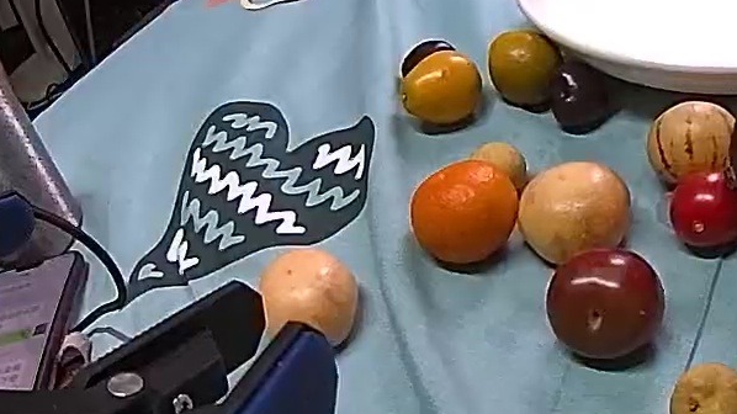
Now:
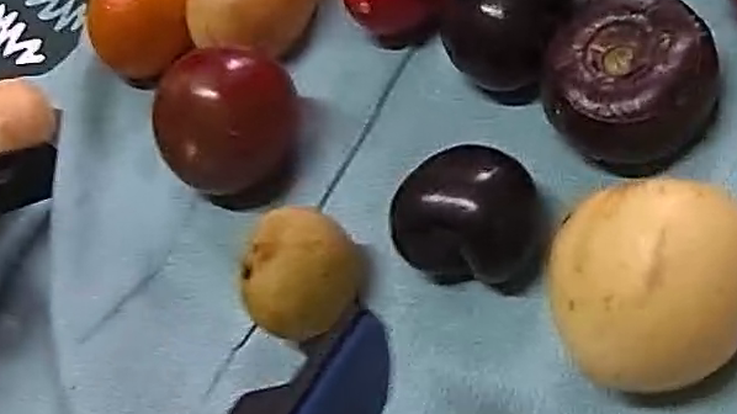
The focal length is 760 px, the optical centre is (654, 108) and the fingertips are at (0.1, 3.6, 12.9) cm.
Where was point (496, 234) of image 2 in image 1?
out of view
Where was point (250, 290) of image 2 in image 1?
out of view
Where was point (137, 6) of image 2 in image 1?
[476, 209]
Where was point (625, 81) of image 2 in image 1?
out of view
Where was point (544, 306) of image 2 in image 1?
out of view
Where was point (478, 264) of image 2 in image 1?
out of view
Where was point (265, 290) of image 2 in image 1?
out of view
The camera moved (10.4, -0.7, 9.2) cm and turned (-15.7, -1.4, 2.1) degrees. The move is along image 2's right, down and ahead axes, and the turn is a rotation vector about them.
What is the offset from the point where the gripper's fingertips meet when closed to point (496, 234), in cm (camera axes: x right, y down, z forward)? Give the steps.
Match in image 1: out of view, so can't triangulate
Depth by eye ~ 14.5 cm
Right of the camera = (x - centre x) * depth / focal length = (496 - 654) * 14.5 / 760 = -3.0 cm
Down from the camera = (y - centre y) * depth / focal length = (234 - 108) * 14.5 / 760 = 2.4 cm
From the fingertips = (right, down, depth) - fingertips = (-3.0, 2.4, 14.5) - (0.1, 3.6, 12.9) = (-3.1, -1.2, 1.6) cm
Between the fingers? no
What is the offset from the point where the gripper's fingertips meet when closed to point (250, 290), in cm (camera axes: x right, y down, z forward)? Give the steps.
Match in image 1: out of view, so can't triangulate
Depth by eye ~ 13.8 cm
Right of the camera ~ -8.4 cm
Down from the camera ~ 3.8 cm
From the fingertips = (right, down, depth) - fingertips = (-8.4, 3.8, 13.8) - (0.1, 3.6, 12.9) = (-8.5, 0.2, 0.9) cm
Between the fingers? no
